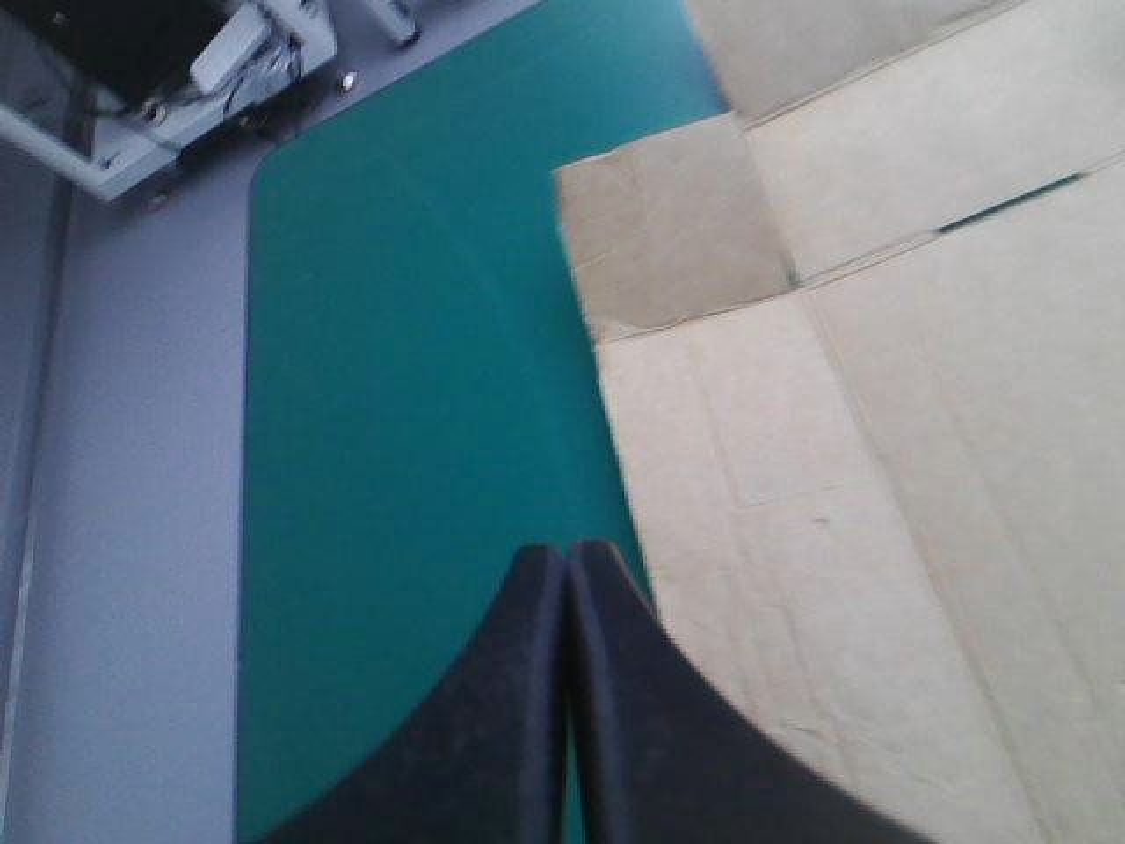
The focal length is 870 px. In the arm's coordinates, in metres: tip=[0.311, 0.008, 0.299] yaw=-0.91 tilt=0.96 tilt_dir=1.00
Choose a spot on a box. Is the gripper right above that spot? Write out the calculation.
Box: at (879, 442)
Going straight down, the gripper lands at: (852, 763)
Gap right in the picture ≈ 0.032 m
Gap up in the picture ≈ 0.112 m
Picture right, in the arm's axes = (cos(yaw), sin(yaw)) = (cos(-0.91), sin(-0.91)) = (0.614, -0.790)
Picture up, in the arm's axes = (-sin(yaw), cos(yaw)) = (0.790, 0.614)
Move = gap right × picture right + gap up × picture up = 0.032 × (0.614, -0.790) + 0.112 × (0.790, 0.614) = (0.108, 0.043) m
Goal = tip + move = (0.311, 0.008) + (0.108, 0.043) = (0.419, 0.051) m
Length of the move = √(0.108² + 0.043²) = 0.116 m
Lined up (within 0.02 m)? 0.116 ≥ 0.02, so no
